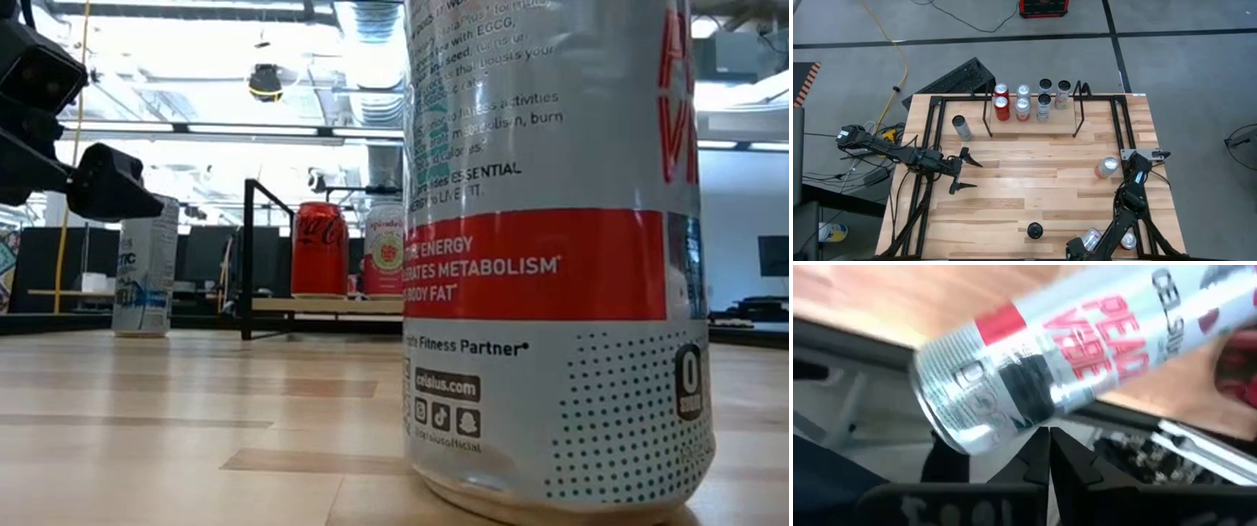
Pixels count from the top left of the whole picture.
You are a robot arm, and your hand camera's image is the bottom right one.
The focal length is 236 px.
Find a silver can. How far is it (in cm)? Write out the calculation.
Location: (1046, 374)
Endpoints: (1062, 280), (1112, 387)
Apparent span = √((1112 − 1062)² + (387 − 280)²) = 118 px
Physical span ≈ 4.8 cm
Depth = focal length × physical span / apparent span = 236 × 4.8 / 118 = 9.6 cm
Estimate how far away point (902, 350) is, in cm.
12.8
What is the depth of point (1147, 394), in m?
0.182
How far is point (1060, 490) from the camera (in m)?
0.082
